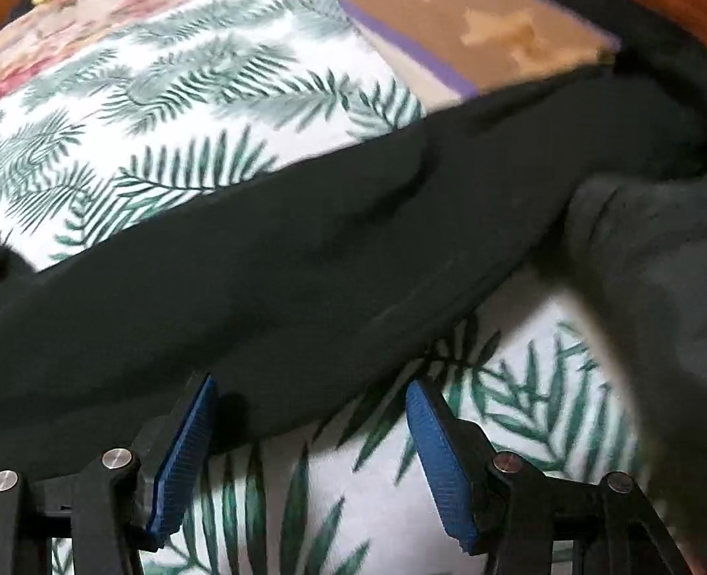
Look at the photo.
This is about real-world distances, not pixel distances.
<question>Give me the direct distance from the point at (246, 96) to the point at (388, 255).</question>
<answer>The distance is about 19.6 centimeters.</answer>
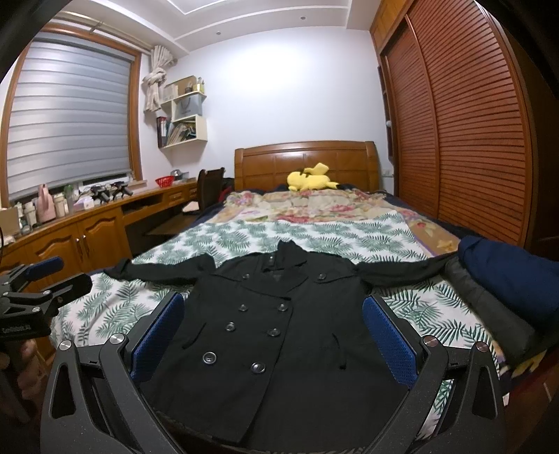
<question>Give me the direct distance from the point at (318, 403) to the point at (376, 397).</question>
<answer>The distance is about 8.3 centimeters.</answer>
